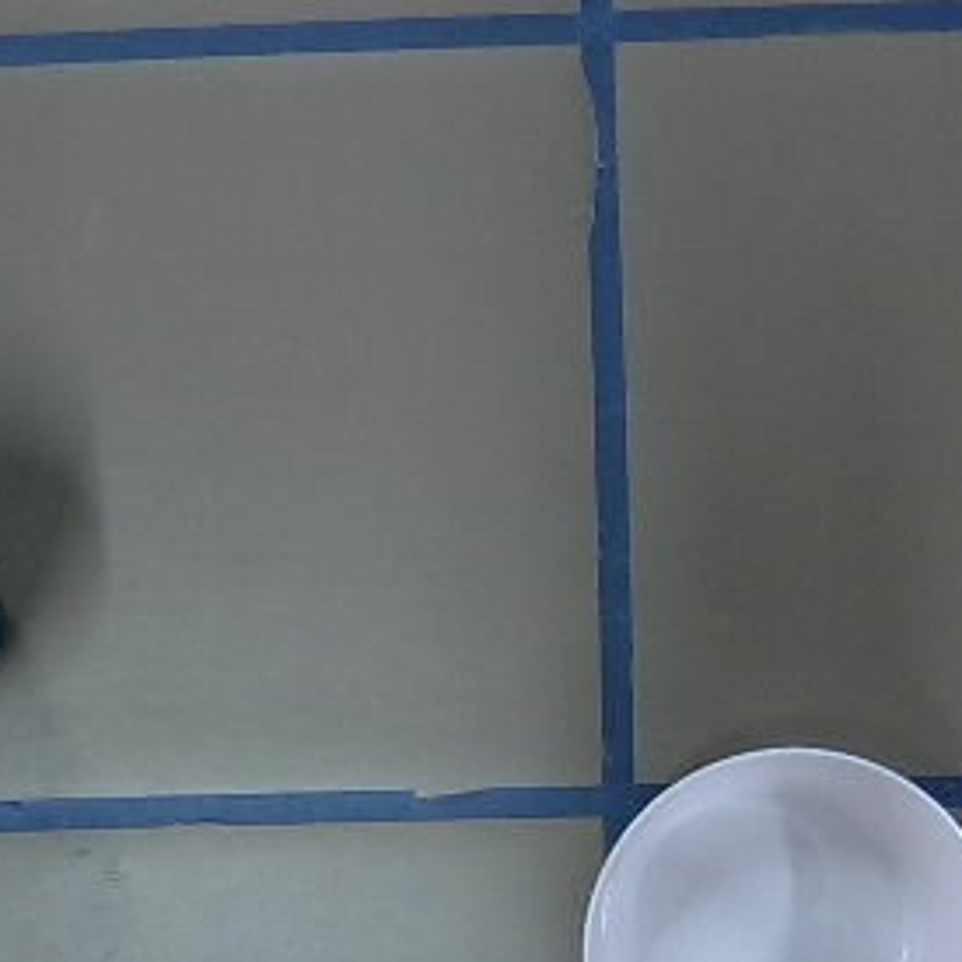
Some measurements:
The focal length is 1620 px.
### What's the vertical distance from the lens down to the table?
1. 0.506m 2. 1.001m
1. 0.506m

